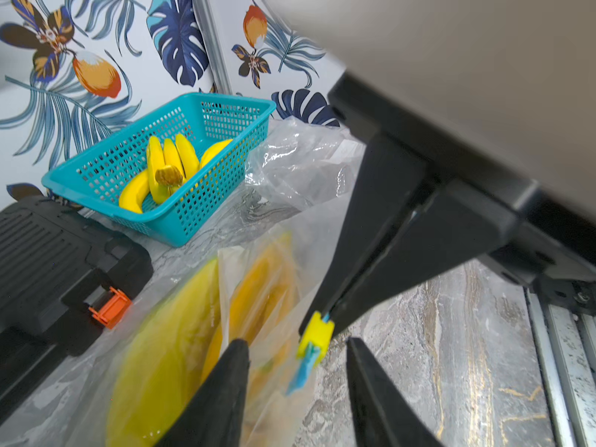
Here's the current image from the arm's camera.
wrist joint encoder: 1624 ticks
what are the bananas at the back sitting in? a teal plastic basket
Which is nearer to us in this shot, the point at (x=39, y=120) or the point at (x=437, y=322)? The point at (x=437, y=322)
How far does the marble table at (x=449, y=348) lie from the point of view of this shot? 28.3 cm
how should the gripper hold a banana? gently, so it doesn't bruise
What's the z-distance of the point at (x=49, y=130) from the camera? 44.3 cm
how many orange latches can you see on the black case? there's one orange latch in view.
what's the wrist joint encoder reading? 1624 ticks
